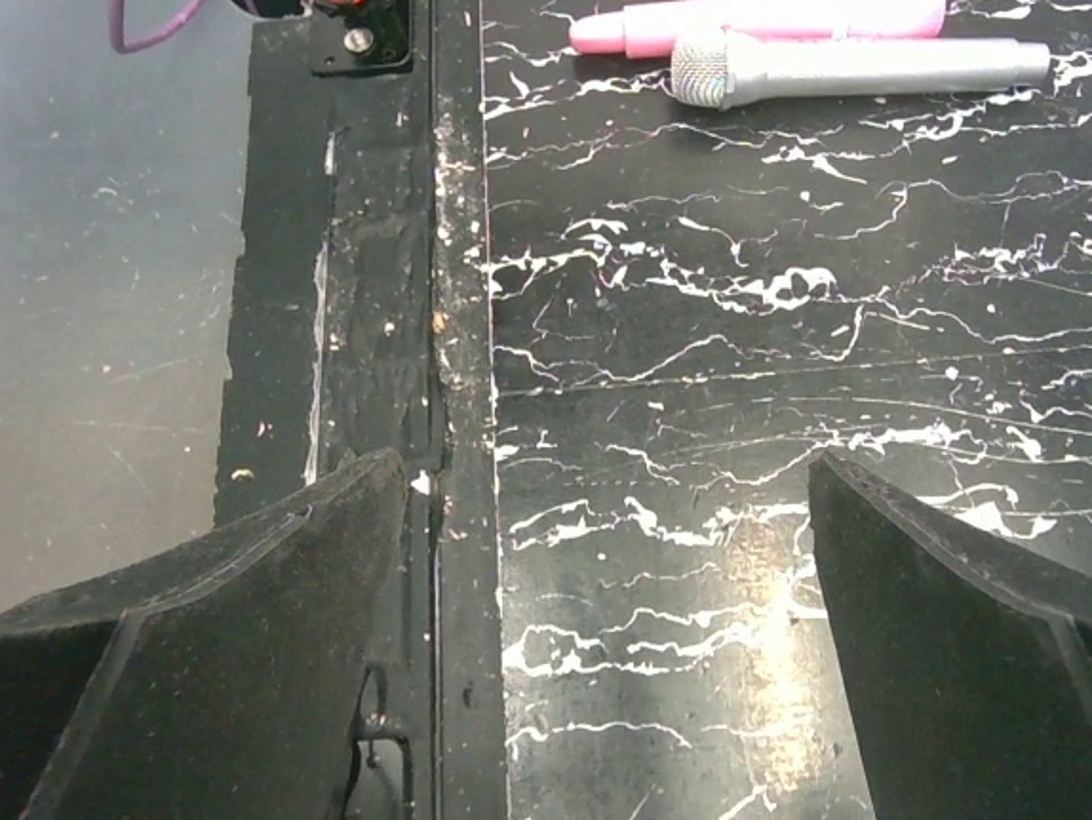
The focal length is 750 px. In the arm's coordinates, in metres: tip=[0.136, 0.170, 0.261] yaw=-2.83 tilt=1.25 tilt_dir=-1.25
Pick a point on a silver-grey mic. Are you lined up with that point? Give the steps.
Silver-grey mic: at (725, 69)
Going straight down, the gripper lands at: (615, 593)
Offset right in the image ~ 0.068 m
Offset up in the image ~ 0.294 m
Image right, in the arm's axes = (cos(yaw), sin(yaw)) = (cos(-2.83), sin(-2.83)) = (-0.952, -0.307)
Image up, in the arm's axes = (-sin(yaw), cos(yaw)) = (0.307, -0.952)
Move = offset right * image right + offset up * image up = 0.068 * (-0.952, -0.307) + 0.294 * (0.307, -0.952) = (0.026, -0.301) m
New position = tip + move = (0.136, 0.170) + (0.026, -0.301) = (0.162, -0.131) m
Length of the move = sqrt(0.026**2 + (-0.301)**2) = 0.302 m
Lined up (within 0.02 m)? 0.302 >= 0.02, so no
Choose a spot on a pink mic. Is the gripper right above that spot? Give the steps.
Pink mic: at (877, 6)
Going straight down, the gripper lands at: (615, 593)
Offset right in the image ~ 0.165 m
Offset up in the image ~ 0.346 m
Image right, in the arm's axes = (cos(yaw), sin(yaw)) = (cos(-2.83), sin(-2.83)) = (-0.952, -0.307)
Image up, in the arm's axes = (-sin(yaw), cos(yaw)) = (0.307, -0.952)
Move = offset right * image right + offset up * image up = 0.165 * (-0.952, -0.307) + 0.346 * (0.307, -0.952) = (-0.051, -0.380) m
New position = tip + move = (0.136, 0.170) + (-0.051, -0.380) = (0.085, -0.210) m
Length of the move = sqrt((-0.051)**2 + (-0.380)**2) = 0.383 m
Lined up (within 0.02 m)? 0.383 >= 0.02, so no
